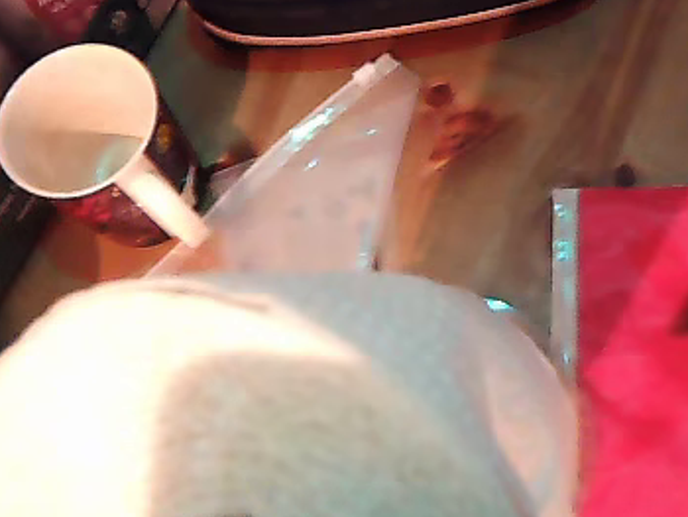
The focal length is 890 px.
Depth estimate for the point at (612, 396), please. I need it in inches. 16.3
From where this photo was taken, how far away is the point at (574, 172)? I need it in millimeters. 463
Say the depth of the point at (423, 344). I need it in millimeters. 98
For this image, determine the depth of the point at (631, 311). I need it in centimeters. 42.7
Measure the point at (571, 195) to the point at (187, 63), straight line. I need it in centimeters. 24.1
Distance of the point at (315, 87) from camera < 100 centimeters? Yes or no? Yes
